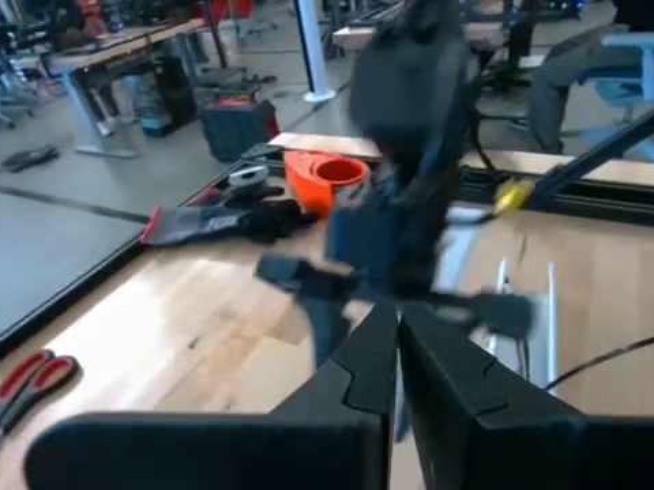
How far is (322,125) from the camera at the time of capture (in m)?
3.305

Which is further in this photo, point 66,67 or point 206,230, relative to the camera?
point 66,67

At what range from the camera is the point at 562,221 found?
0.584 metres

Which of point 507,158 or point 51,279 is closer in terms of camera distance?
point 507,158

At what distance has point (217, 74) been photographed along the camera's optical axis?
14.496 feet

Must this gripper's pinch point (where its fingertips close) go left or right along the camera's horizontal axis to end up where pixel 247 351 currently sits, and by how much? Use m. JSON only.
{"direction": "left", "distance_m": 0.102}

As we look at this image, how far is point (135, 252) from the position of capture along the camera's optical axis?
67.6 cm

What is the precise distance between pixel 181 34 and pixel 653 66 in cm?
363.6

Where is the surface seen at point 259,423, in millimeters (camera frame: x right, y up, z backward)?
(-5, -14, -35)

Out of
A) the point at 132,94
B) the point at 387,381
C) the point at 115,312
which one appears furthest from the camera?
the point at 132,94

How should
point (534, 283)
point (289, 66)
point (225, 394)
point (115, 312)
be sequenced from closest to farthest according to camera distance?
1. point (225, 394)
2. point (534, 283)
3. point (115, 312)
4. point (289, 66)

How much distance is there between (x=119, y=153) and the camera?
3.721m

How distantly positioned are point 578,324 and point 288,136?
2.311 feet

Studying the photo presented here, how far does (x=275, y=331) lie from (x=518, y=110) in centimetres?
316.2

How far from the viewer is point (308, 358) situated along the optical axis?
18.22 inches

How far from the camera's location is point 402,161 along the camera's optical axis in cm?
24.0

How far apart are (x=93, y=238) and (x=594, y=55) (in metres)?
3.024

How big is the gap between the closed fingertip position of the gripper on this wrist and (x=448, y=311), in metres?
0.158

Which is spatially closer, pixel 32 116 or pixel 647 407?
pixel 647 407

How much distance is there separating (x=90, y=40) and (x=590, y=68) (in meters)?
3.628

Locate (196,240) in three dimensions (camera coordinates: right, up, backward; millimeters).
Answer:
(-194, 7, -676)

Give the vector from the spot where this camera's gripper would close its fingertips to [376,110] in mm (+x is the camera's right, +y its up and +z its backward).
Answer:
(10, 91, -125)

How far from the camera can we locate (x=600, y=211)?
571 mm

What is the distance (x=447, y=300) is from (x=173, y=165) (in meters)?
3.422

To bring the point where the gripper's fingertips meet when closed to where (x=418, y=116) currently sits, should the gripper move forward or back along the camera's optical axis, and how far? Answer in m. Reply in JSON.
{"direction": "forward", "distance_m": 0.116}

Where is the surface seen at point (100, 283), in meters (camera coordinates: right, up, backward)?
(-0.314, -0.054, -0.630)

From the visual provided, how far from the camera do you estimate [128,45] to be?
3.481 metres
